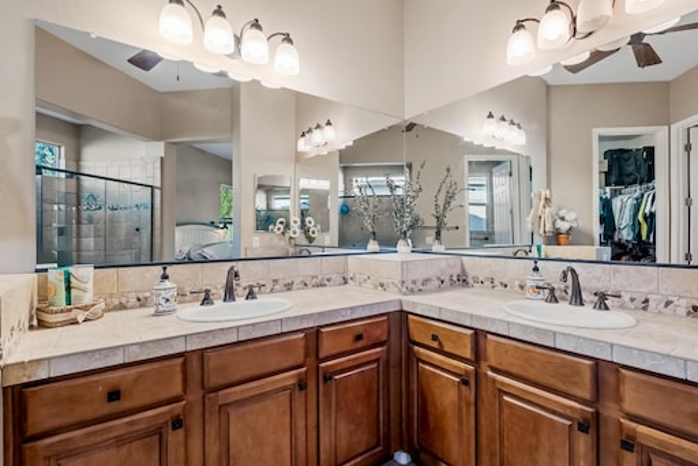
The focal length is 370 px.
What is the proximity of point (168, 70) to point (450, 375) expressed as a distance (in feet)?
6.40

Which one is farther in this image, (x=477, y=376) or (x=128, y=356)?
(x=477, y=376)

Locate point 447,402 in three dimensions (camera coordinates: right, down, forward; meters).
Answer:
(0.45, 0.77, 1.66)

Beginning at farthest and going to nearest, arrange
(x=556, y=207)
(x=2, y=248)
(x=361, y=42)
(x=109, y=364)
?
(x=361, y=42) → (x=556, y=207) → (x=2, y=248) → (x=109, y=364)

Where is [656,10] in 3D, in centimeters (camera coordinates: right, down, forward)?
(126, -91, 146)

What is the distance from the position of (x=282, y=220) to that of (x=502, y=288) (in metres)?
1.32

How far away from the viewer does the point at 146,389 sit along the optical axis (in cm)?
125

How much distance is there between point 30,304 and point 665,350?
2113 millimetres

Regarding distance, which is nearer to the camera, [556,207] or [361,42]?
[556,207]

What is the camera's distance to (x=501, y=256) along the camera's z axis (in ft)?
6.82

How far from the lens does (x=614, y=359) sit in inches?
43.1

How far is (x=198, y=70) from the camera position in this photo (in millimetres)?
1942

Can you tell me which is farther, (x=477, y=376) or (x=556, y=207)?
(x=556, y=207)

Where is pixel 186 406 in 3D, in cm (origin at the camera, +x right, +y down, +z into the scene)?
(-55, 60, 132)

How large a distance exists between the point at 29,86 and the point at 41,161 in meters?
0.29

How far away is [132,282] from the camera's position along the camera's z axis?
175 centimetres

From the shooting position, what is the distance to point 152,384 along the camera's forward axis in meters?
1.26

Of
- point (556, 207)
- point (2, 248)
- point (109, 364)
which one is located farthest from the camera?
point (556, 207)

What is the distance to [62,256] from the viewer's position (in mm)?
1619

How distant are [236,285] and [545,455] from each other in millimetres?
1561

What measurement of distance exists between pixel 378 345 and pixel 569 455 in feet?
2.89

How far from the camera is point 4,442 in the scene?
107 cm

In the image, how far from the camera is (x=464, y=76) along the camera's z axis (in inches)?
92.0
